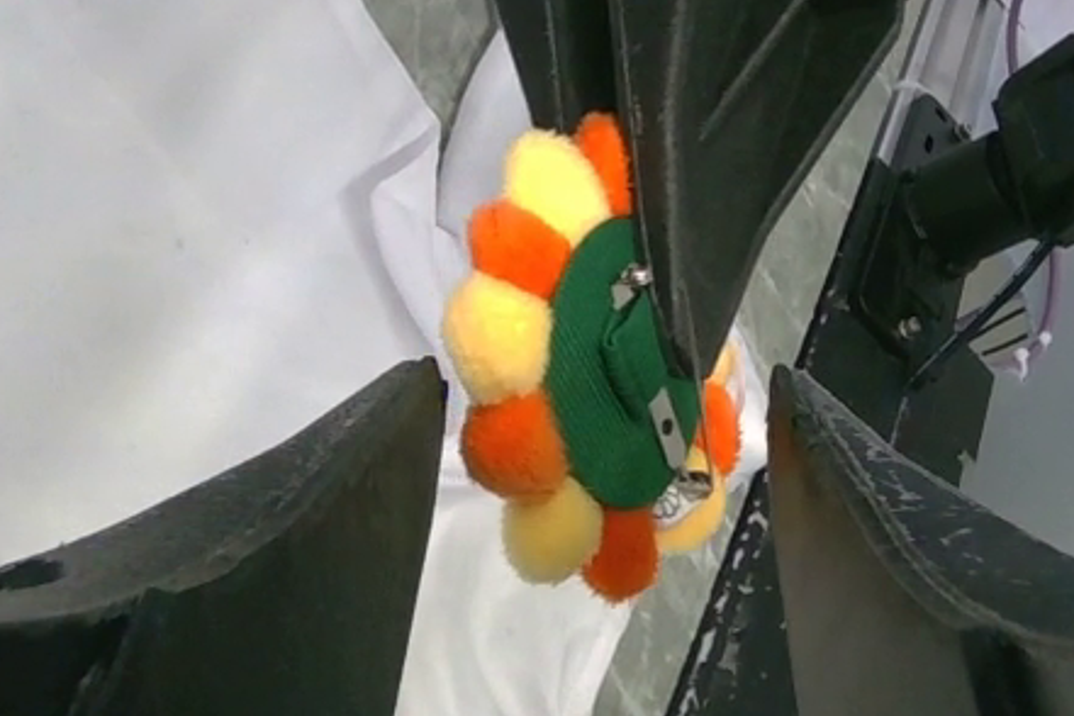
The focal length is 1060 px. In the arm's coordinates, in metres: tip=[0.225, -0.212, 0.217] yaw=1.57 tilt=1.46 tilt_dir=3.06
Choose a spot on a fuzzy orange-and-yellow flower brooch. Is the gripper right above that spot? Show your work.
Fuzzy orange-and-yellow flower brooch: at (600, 439)
Spot straight below the gripper: (601, 388)
Error right in the image ≈ 0.001 m
Error up in the image ≈ -0.007 m
Image right, in the arm's axes = (cos(yaw), sin(yaw)) = (cos(1.57), sin(1.57)) = (0.001, 1.000)
Image up, in the arm's axes = (-sin(yaw), cos(yaw)) = (-1.000, 0.001)
Move = error right × image right + error up × image up = 0.001 × (0.001, 1.000) + (-0.007) × (-1.000, 0.001) = (0.007, 0.001) m
New position = tip + move = (0.225, -0.212) + (0.007, 0.001) = (0.232, -0.211) m
Distance to move = √(0.007² + 0.001²) = 0.007 m
Lined up (within 0.02 m)? 0.007 < 0.02, so yes
